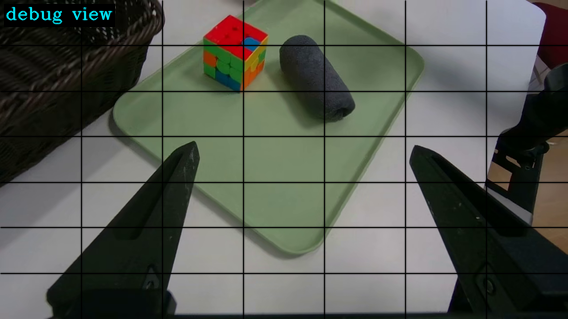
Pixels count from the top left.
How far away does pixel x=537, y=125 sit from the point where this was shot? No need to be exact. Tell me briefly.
Roughly 456 mm.
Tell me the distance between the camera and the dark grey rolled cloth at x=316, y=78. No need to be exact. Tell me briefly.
Depth: 335 mm.
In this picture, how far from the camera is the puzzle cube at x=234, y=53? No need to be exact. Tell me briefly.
Roughly 312 mm from the viewpoint.
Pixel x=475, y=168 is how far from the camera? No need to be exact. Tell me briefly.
Approximately 371 mm.
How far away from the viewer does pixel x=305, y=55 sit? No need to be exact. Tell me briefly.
Around 349 mm.
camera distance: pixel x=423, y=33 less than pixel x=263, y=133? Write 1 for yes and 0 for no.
0
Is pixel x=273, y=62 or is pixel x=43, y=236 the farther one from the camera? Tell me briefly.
Pixel x=273, y=62 is the more distant one.
